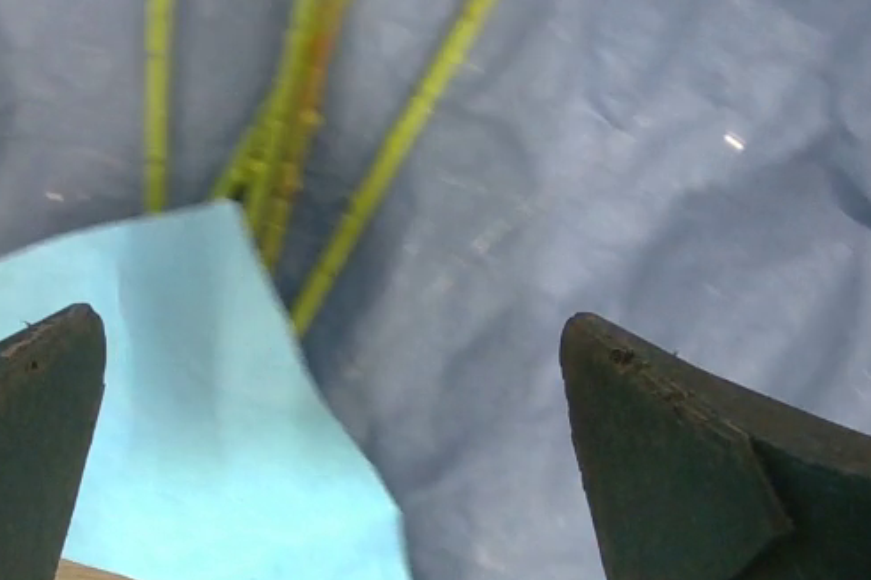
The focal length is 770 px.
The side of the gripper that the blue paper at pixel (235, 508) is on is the left.
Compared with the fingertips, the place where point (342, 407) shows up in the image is lower.
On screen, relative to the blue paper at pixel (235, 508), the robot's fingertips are higher.
